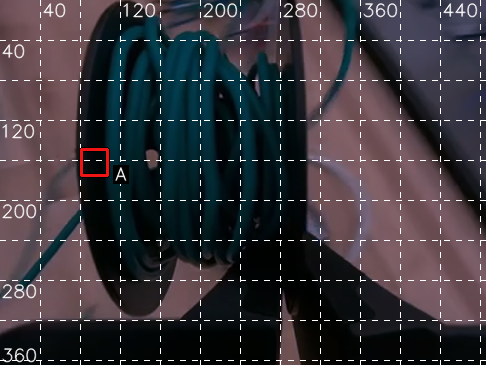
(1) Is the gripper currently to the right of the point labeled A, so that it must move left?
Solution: Yes
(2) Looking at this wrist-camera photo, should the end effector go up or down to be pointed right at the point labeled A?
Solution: Up
